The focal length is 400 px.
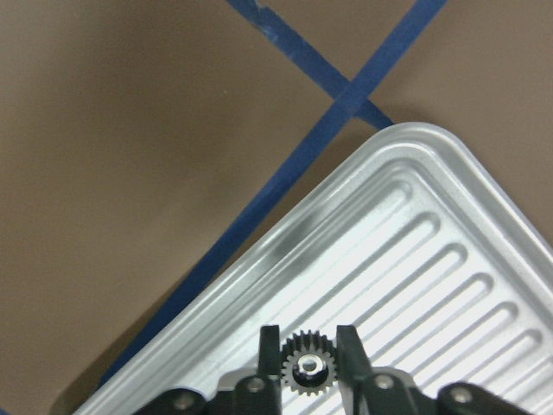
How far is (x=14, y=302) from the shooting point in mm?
205

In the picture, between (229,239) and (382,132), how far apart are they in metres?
0.088

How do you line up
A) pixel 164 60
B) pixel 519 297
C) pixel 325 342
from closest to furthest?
1. pixel 325 342
2. pixel 164 60
3. pixel 519 297

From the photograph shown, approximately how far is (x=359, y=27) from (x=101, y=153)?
0.130 meters

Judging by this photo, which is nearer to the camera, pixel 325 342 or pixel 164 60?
pixel 325 342

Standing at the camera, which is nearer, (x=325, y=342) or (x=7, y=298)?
(x=325, y=342)

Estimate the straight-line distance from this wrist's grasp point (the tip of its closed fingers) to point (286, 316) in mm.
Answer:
42

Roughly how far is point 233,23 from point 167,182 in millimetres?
77

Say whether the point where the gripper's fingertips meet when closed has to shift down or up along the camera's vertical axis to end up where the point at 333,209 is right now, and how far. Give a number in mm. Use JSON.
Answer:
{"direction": "up", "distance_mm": 57}

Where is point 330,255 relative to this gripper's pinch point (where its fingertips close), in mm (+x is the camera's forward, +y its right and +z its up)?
(34, 13, 35)

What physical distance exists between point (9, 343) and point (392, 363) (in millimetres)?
201

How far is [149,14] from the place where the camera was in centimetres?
17.4

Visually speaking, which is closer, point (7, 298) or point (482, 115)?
point (482, 115)

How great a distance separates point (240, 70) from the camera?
0.179 metres

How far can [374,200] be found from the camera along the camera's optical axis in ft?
0.618

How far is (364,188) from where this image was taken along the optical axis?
7.35 inches

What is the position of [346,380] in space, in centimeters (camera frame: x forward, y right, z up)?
(11.3, 1.9, -4.9)

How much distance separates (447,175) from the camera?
18.5 centimetres

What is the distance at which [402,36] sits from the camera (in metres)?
0.177

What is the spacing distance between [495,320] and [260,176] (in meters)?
0.138

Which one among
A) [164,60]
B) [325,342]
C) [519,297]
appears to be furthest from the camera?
[519,297]

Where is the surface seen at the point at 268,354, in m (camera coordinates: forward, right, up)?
(0.131, -0.003, -0.048)

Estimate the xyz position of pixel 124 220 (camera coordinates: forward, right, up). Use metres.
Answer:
(0.195, -0.074, -0.006)

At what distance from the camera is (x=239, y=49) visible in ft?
0.580

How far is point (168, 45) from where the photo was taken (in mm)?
177

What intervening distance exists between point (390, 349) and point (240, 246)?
93 millimetres

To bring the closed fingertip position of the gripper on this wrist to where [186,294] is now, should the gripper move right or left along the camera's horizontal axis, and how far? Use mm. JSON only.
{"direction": "left", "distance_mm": 58}
